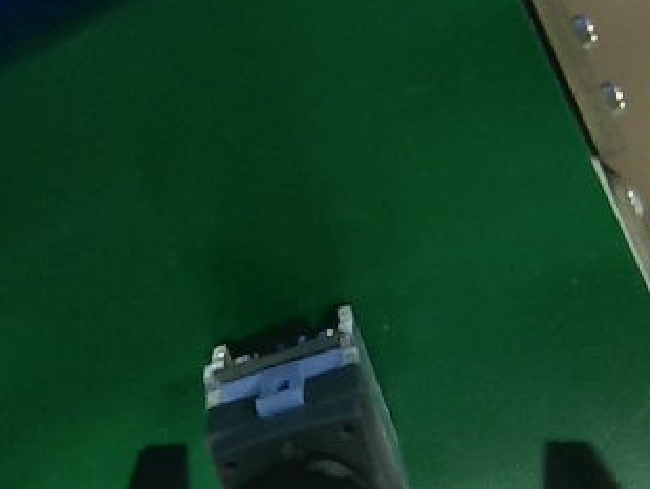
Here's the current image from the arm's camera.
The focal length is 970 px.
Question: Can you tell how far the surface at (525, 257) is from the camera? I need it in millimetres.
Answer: 200mm.

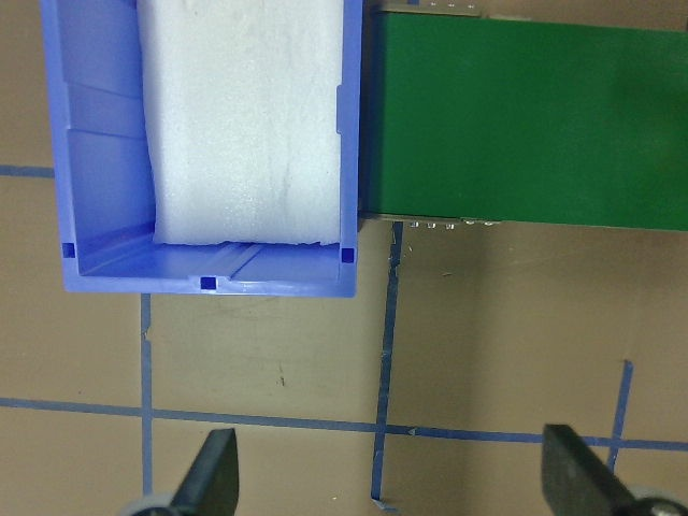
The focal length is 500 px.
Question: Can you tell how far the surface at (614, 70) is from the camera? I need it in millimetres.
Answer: 372mm.

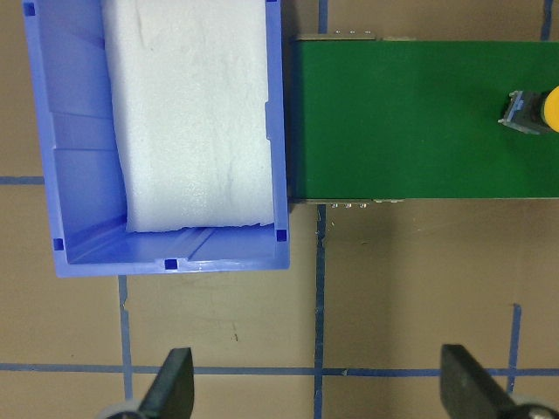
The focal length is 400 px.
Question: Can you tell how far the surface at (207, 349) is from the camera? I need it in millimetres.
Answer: 496mm.

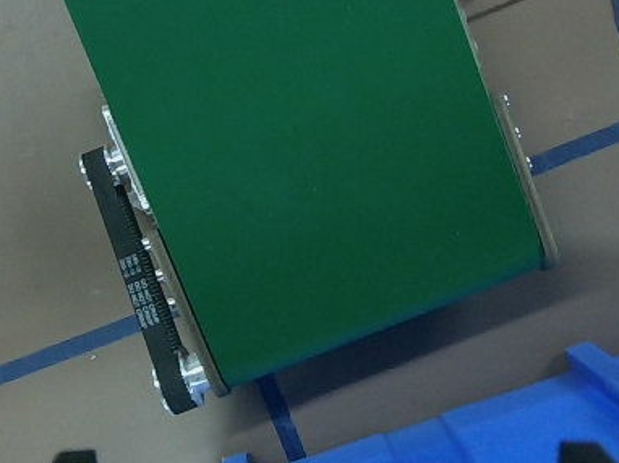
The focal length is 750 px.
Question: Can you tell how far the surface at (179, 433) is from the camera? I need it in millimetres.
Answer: 402mm.

